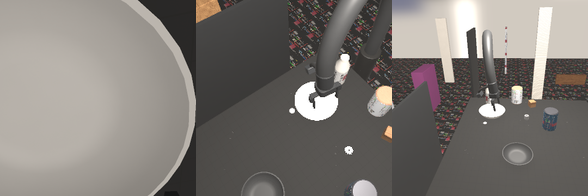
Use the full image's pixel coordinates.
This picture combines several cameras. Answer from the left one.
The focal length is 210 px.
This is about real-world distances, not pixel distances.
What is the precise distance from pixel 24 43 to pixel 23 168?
9.1cm

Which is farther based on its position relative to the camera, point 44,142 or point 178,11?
point 44,142

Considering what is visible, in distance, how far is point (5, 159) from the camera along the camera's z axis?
14.2 centimetres

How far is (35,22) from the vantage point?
94 mm

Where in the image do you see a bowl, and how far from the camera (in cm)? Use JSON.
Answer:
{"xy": [44, 98], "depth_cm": 12.4}

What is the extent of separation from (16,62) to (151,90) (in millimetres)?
74

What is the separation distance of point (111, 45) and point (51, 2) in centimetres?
3.4

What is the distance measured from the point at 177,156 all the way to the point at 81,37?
0.080 meters

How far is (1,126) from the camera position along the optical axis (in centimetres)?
13.1

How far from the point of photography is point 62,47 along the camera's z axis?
0.358 feet

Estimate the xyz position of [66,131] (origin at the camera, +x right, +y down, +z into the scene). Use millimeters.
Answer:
(-22, 23, 139)

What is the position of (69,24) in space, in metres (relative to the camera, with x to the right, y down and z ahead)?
(-0.013, -0.034, 0.094)

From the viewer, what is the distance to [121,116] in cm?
13.2

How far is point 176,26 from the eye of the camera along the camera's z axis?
0.117 meters

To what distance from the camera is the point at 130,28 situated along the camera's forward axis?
0.084 metres

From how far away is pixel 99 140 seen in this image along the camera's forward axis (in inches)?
5.67
